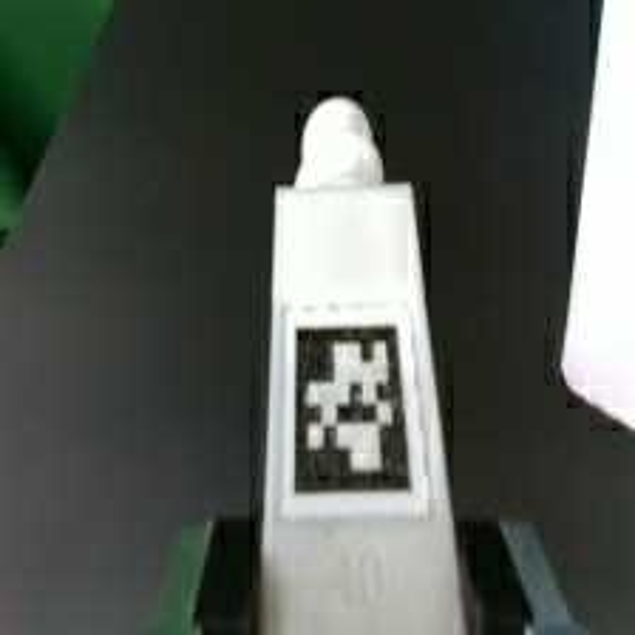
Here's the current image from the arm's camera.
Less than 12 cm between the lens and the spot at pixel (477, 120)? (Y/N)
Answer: N
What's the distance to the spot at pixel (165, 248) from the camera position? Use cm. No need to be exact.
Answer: 21 cm
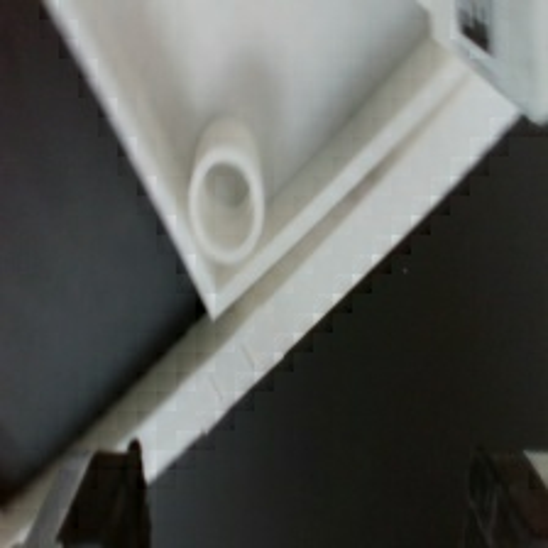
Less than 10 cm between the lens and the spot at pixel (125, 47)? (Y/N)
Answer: N
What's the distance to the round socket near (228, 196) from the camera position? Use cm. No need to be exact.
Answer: 20 cm
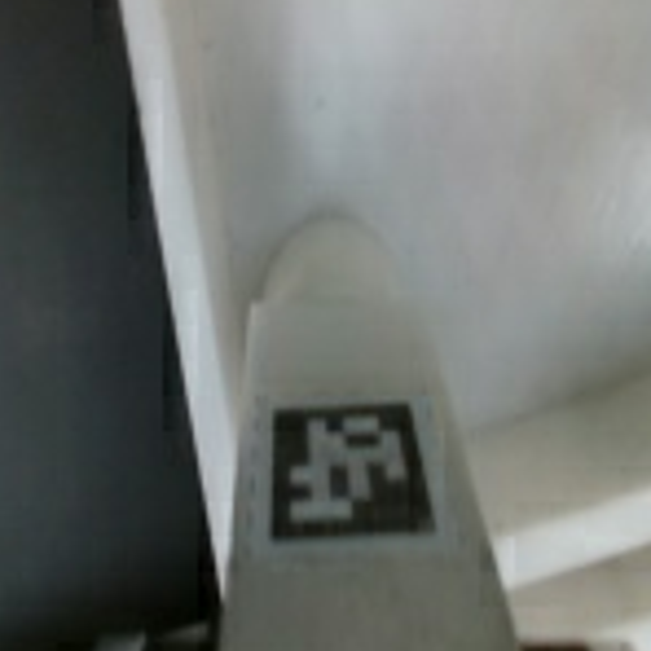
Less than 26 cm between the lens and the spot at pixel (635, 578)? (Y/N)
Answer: Y
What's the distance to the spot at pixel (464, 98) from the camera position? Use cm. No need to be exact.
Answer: 14 cm
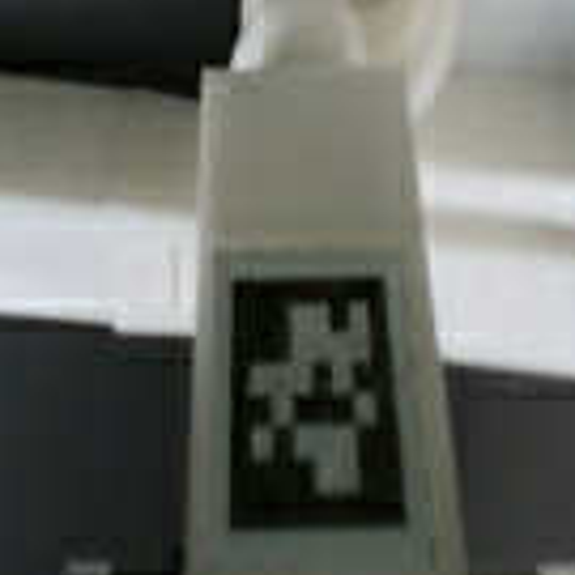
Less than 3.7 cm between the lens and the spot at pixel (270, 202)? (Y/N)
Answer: N
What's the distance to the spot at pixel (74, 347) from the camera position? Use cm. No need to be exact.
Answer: 21 cm
